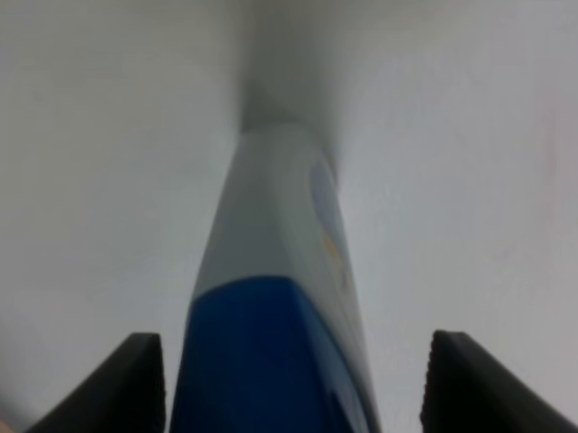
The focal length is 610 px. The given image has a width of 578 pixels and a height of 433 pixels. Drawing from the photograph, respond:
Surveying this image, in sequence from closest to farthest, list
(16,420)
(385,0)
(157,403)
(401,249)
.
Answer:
(157,403) → (385,0) → (401,249) → (16,420)

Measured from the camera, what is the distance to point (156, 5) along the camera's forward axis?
21.1cm

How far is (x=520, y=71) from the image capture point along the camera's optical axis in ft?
0.73

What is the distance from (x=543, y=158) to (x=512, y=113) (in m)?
0.02

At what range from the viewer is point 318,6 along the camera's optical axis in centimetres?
21.2

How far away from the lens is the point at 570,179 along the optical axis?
23.8cm

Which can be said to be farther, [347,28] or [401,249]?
[401,249]

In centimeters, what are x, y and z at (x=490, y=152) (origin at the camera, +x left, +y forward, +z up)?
(-7.5, 23.3, 2.4)

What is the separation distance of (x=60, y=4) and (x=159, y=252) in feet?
0.32

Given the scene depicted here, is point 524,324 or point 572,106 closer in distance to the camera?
point 572,106

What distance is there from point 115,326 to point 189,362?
16.6cm

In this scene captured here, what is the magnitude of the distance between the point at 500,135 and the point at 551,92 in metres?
0.02

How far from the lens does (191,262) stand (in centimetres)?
24.9

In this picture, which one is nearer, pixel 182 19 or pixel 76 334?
pixel 182 19

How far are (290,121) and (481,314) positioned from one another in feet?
0.38

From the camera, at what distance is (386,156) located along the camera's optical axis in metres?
0.23

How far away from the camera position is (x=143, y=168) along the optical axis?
0.23 meters

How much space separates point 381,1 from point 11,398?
227mm

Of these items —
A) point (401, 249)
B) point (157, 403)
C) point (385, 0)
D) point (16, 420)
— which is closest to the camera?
point (157, 403)

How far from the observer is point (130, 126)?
0.23 m

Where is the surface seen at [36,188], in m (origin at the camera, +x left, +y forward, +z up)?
(0.096, 0.236, 0.011)

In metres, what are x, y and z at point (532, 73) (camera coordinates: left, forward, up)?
(-0.087, 0.222, 0.051)

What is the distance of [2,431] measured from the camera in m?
0.28
